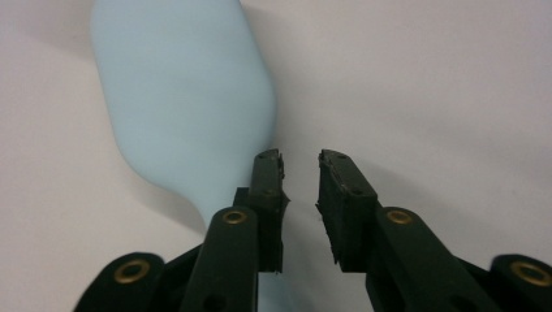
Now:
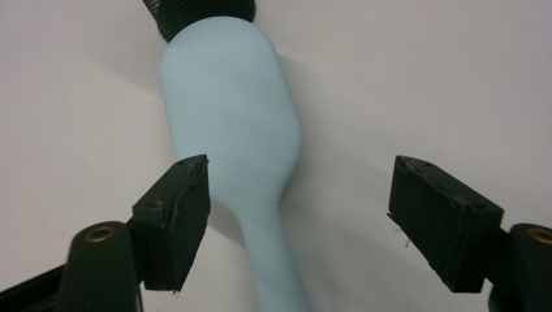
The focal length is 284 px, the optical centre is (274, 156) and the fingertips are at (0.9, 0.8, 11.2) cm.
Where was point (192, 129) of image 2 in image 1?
[135, 100]
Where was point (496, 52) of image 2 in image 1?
out of view
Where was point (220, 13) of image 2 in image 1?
out of view
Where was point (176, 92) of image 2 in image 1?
[112, 56]
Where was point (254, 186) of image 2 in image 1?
[216, 166]
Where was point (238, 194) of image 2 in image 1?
[196, 177]
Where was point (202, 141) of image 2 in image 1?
[149, 114]
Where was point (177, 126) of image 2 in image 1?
[116, 98]
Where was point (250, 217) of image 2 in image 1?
[212, 205]
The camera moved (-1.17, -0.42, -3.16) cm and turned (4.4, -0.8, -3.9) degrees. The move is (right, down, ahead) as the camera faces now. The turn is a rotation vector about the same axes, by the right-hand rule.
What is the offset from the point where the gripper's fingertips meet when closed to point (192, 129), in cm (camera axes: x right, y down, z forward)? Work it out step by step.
Same point in image 1: (135, 100)
Lens distortion: small
Corrected for the turn = (135, 100) rotated by (-4.4, 0.8, 3.9) degrees = (145, 114)
Disparity in x = 145 - 192 = -47 px
Pixels from centre = 145 - 274 = -129 px
Depth = (focal length * move right - pixels from centre * move ahead) / disparity = (284 * (-1.17) - (-129) * (-3.16)) / (-47) = (-332.28 - 407.64) / (-47) = -739.92 / (-47) = 15.7 cm
Right of the camera = (x - centre x) * depth / focal length = (192 - 274) * 15.7 / 284 = -4.5 cm
Down from the camera = (y - centre y) * depth / focal length = (129 - 156) * 15.7 / 284 = -1.5 cm
Offset = (right, down, depth) - fingertips = (-4.5, -1.5, 15.7) - (0.9, 0.8, 11.2) = (-5.4, -2.3, 4.5) cm
Between the fingers? no
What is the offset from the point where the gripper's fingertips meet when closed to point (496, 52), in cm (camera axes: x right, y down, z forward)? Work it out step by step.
Same point in image 1: out of view, so can't triangulate
Estimated depth ≈ 20.3 cm
Right of the camera ≈ 16.1 cm
Down from the camera ≈ -7.5 cm
Offset = (right, down, depth) - fingertips = (16.1, -7.5, 20.3) - (0.9, 0.8, 11.2) = (15.2, -8.3, 9.1) cm
Between the fingers? no
